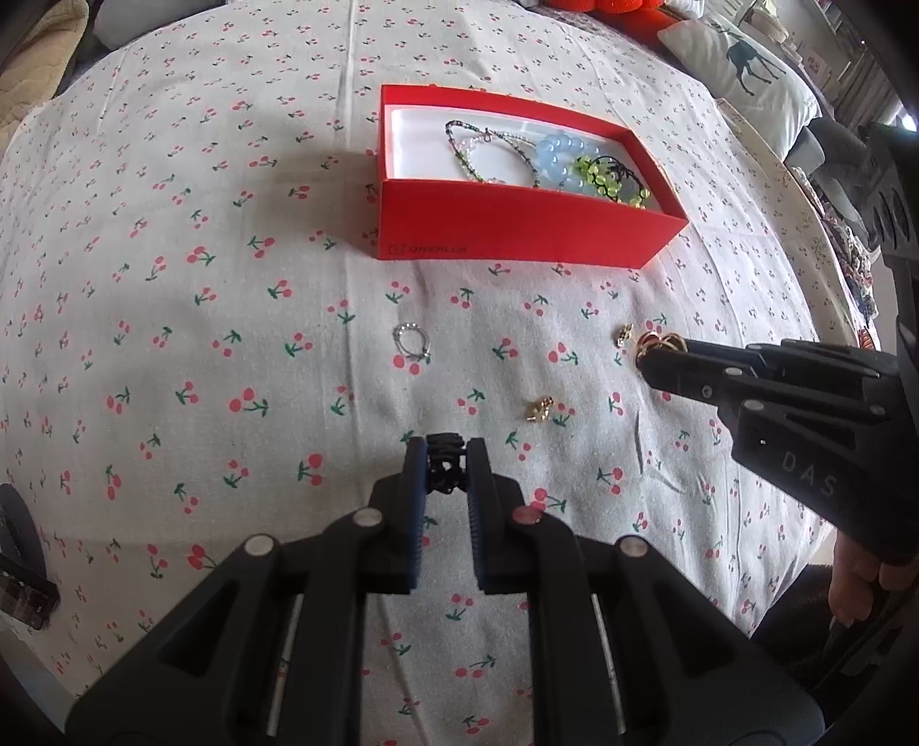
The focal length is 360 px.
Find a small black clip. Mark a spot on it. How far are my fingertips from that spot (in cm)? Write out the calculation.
Where the fingertips would meet: pixel (443, 454), depth ≈ 13.1 cm
Small black clip: pixel (446, 468), depth ≈ 11.9 cm
Ahead = object depth − fingertip depth = 11.9 − 13.1 = -1.2 cm
Right of the fingertips ≈ 0.1 cm
Down from the fingertips ≈ 0.2 cm
Straight-line distance = √(ahead² + right² + down²) = √((-1.2)² + 0.1² + 0.2²) = 1.2 cm
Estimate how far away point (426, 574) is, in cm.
12.5
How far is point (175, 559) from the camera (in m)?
0.104
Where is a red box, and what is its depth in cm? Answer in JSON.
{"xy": [517, 230], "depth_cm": 16.6}
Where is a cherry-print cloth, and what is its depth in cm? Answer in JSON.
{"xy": [173, 287], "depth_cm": 14.1}
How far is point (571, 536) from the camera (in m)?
0.068
